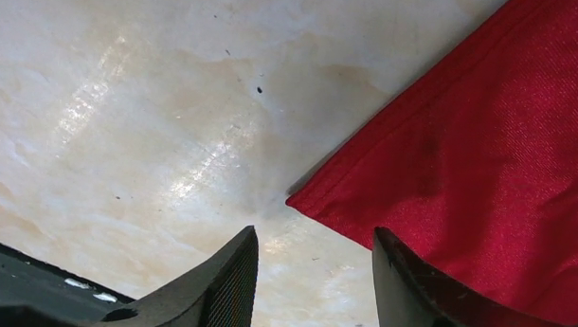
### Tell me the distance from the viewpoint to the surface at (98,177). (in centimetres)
15.3 cm

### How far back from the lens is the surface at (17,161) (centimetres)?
15.2 cm

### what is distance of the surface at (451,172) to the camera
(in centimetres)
13.0 cm

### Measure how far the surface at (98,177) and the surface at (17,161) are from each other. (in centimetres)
2.8 cm

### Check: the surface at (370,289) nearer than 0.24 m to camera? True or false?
true

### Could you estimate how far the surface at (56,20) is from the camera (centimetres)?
10.9 cm

